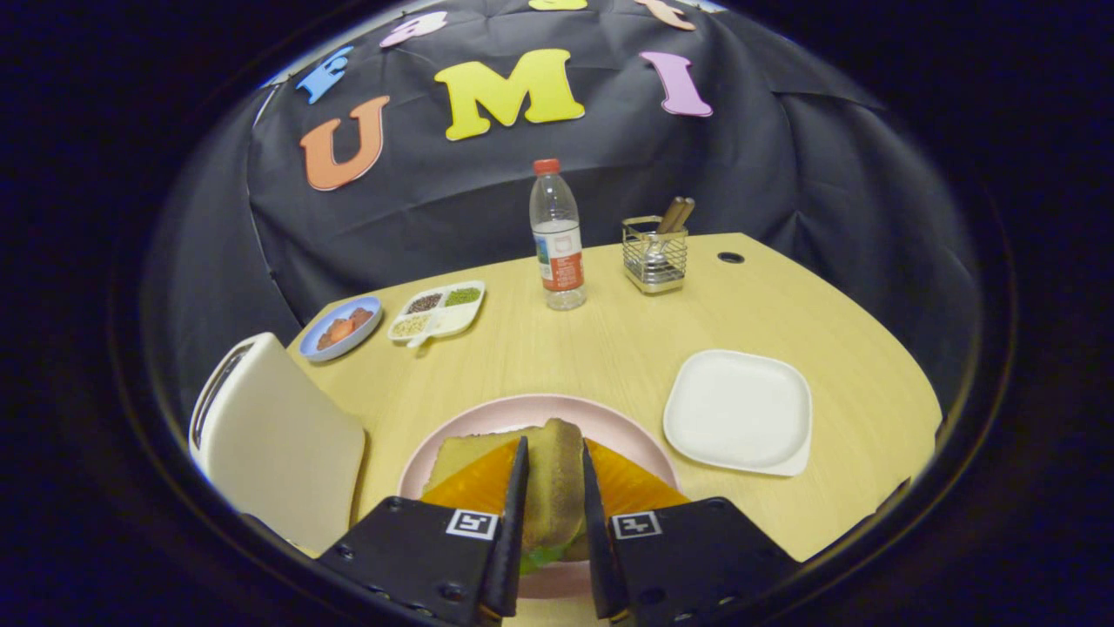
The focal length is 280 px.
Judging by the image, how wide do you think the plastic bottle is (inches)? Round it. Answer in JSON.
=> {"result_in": 2}
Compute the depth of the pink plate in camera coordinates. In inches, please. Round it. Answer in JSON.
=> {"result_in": 9}
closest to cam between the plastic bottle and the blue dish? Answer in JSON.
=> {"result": "plastic bottle"}
